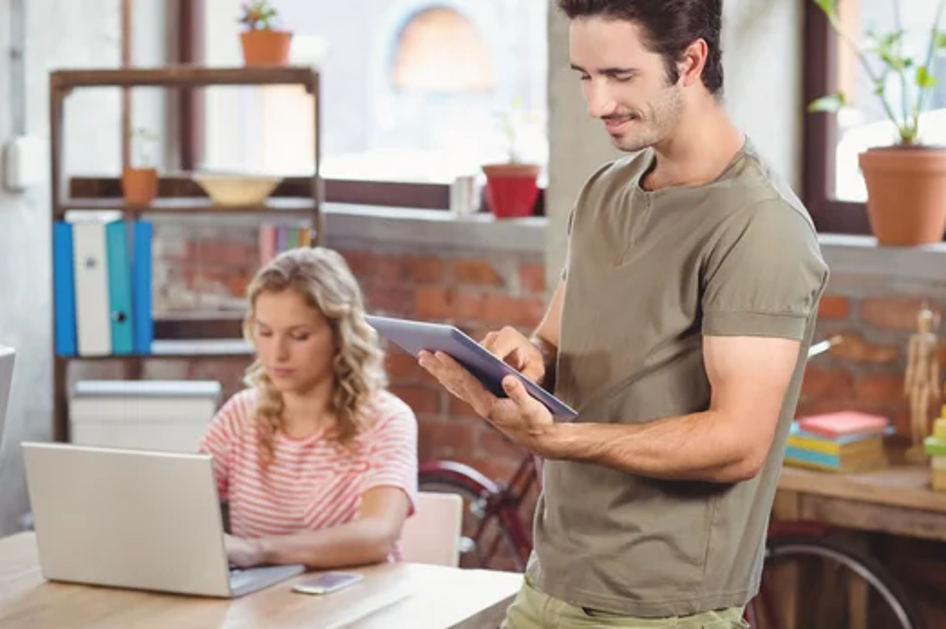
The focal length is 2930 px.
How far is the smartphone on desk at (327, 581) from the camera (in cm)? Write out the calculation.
Edges: (291, 588), (363, 576)
Real span ≈ 11.6 cm
Span in pixels = √((363 − 291)² + (588 − 576)²) = 73 px
Depth = focal length × real span ÷ span in pixels = 2930 × 11.6 ÷ 73 = 465.6 cm
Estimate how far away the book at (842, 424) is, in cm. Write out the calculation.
Edges: (800, 428), (887, 420)
Real span ≈ 17.6 cm
Span in pixels = √((887 − 800)² + (428 − 420)²) = 87 px
Depth = focal length × real span ÷ span in pixels = 2930 × 17.6 ÷ 87 = 592.7 cm
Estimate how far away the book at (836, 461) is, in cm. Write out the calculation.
Edges: (784, 459), (887, 461)
Real span ≈ 20.7 cm
Span in pixels = √((887 − 784)² + (461 − 459)²) = 103 px
Depth = focal length × real span ÷ span in pixels = 2930 × 20.7 ÷ 103 = 588.8 cm
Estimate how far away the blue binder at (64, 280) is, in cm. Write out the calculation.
Edges: (61, 220), (66, 356)
Real span ≈ 33.6 cm
Span in pixels = √((66 − 61)² + (356 − 220)²) = 136 px
Depth = focal length × real span ÷ span in pixels = 2930 × 33.6 ÷ 136 = 723.9 cm
